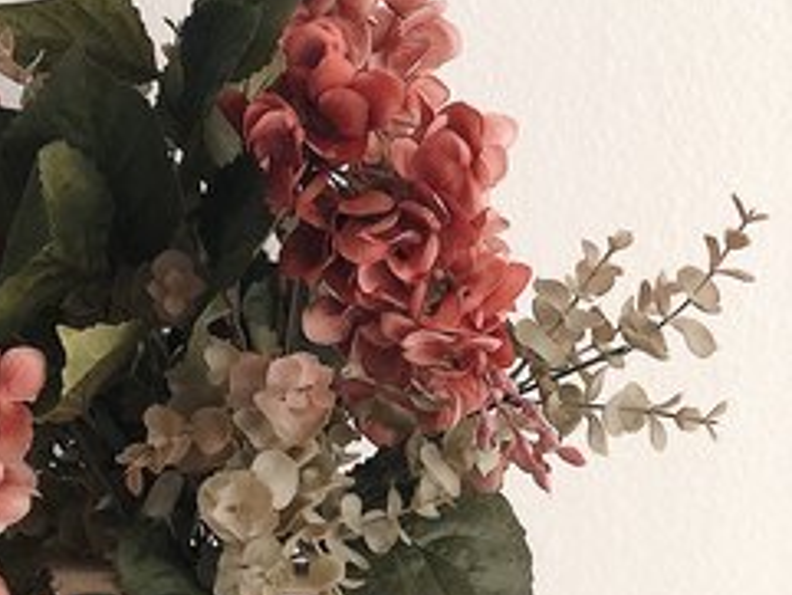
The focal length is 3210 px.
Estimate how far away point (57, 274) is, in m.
1.361
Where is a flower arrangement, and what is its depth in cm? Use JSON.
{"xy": [146, 363], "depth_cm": 141.3}
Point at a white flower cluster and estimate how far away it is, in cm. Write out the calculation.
Location: (261, 471)
Edge pixels: (185, 359), (340, 583)
Size in pixels = sqrt((340 - 185)^2 + (583 - 359)^2) = 272 px
True size: about 11.3 cm
Depth = focal length * true size / size in pixels = 3210 * 11.3 / 272 = 133.4 cm
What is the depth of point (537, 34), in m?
1.646
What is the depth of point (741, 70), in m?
1.652
